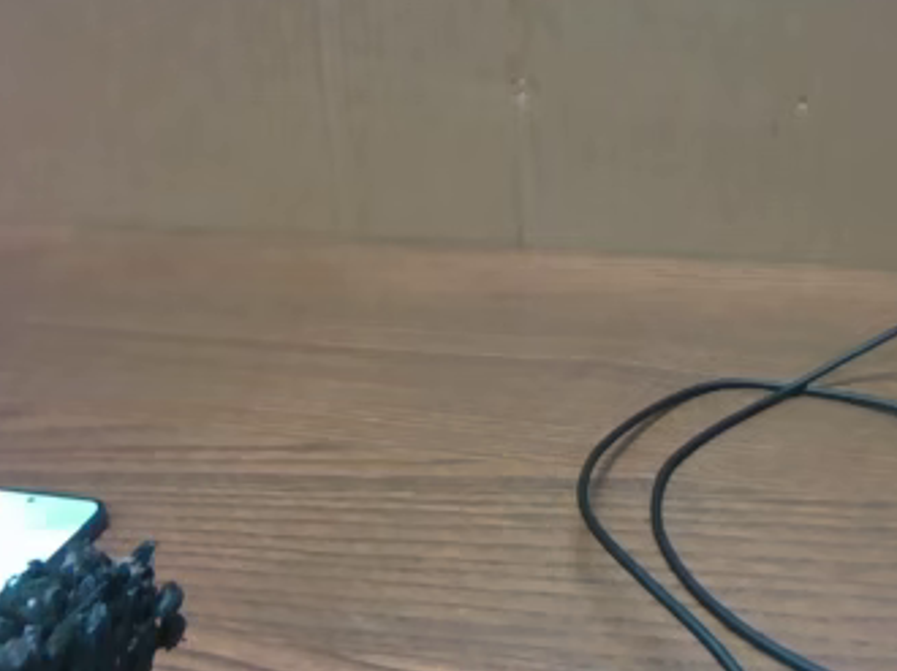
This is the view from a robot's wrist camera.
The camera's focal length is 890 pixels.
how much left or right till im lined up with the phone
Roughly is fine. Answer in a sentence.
The left-right offset of the phone with respect to the end effector is 25 cm to the left.

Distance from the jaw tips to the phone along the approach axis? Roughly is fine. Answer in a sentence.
Projected onto the approach axis, the distance from the fingertips to the phone comes to 22 cm.

